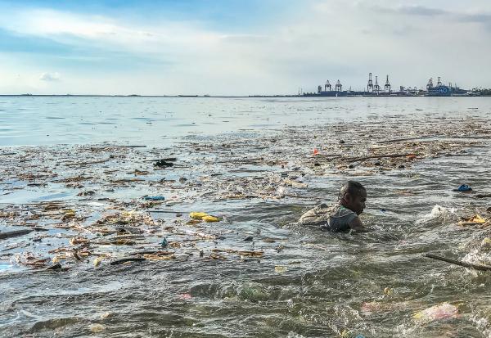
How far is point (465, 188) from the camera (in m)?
11.805
